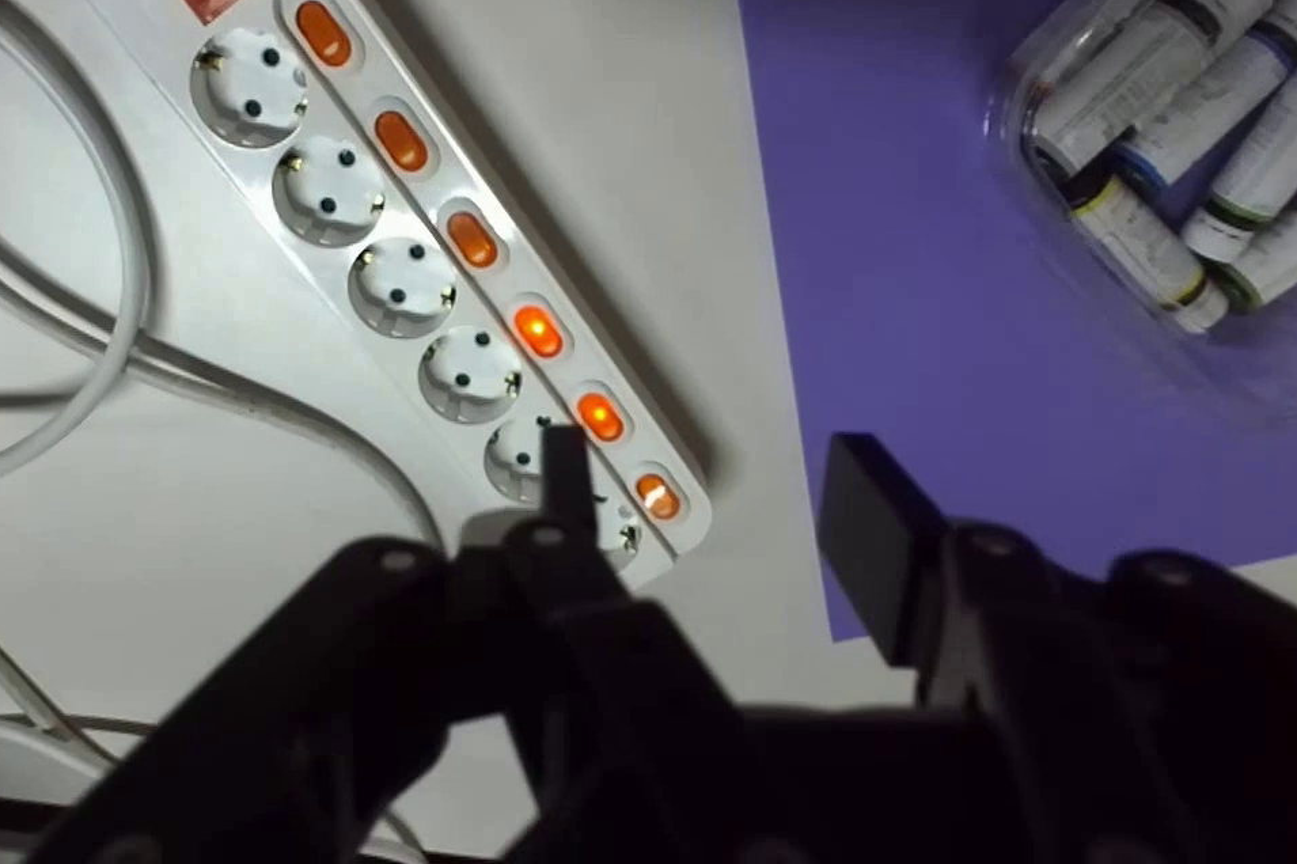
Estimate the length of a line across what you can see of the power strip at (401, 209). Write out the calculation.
Real span: about 7.5 cm
Edge pixels: (307, 283), (473, 154)
Span in the image = sqrt((473 - 307)^2 + (283 - 154)^2) = 210 px
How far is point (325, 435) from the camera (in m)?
0.416
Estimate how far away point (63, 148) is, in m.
0.375
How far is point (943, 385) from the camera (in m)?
0.418
